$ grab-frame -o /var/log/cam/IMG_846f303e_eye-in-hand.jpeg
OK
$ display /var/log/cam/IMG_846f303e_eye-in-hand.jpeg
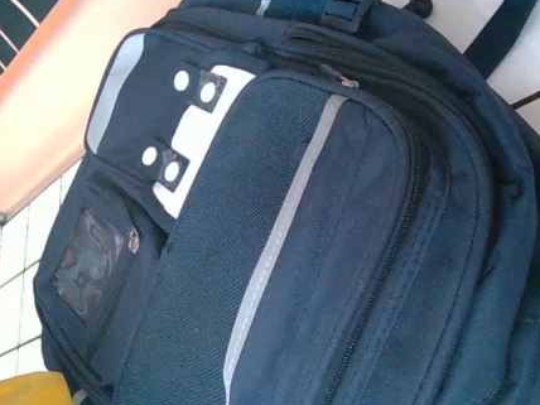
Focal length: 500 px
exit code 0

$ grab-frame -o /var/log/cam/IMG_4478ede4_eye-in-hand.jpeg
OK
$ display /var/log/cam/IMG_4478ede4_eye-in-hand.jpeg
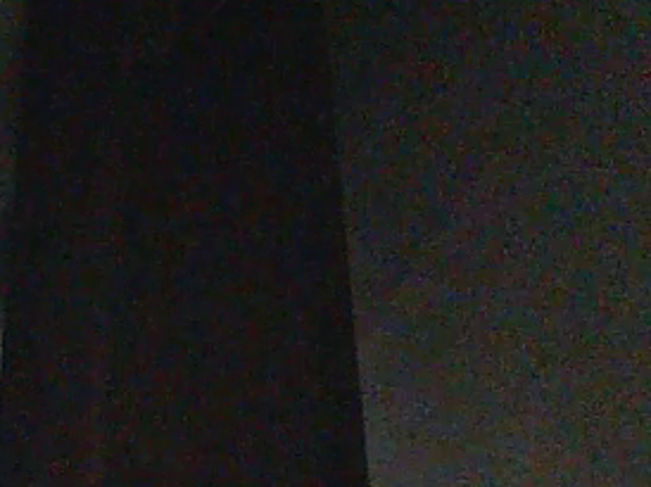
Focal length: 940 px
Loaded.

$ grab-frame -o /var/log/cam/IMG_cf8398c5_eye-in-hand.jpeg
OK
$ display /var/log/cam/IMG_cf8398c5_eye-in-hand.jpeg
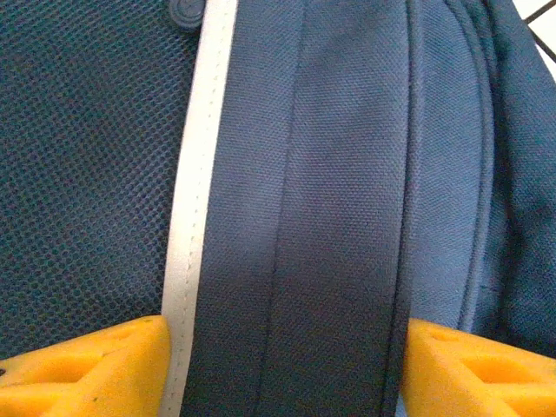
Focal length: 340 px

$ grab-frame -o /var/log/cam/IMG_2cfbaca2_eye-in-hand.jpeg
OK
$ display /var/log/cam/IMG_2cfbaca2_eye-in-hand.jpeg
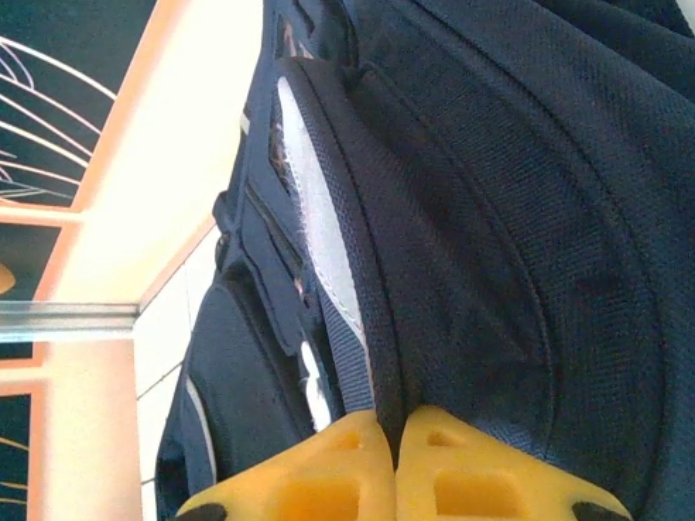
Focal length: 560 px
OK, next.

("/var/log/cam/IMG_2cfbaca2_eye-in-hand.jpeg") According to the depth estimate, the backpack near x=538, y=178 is 12.3cm from the camera.
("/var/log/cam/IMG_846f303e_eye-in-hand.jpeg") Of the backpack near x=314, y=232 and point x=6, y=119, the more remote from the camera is point x=6, y=119.
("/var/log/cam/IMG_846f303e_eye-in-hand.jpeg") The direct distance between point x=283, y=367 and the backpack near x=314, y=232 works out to 6.2cm.
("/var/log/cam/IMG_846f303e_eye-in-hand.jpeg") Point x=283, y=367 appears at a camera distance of 22.0cm.
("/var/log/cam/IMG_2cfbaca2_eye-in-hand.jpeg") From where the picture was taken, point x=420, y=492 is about 6.6cm away.
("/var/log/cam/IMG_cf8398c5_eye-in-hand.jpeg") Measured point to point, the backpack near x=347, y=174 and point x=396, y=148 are 1.4cm apart.
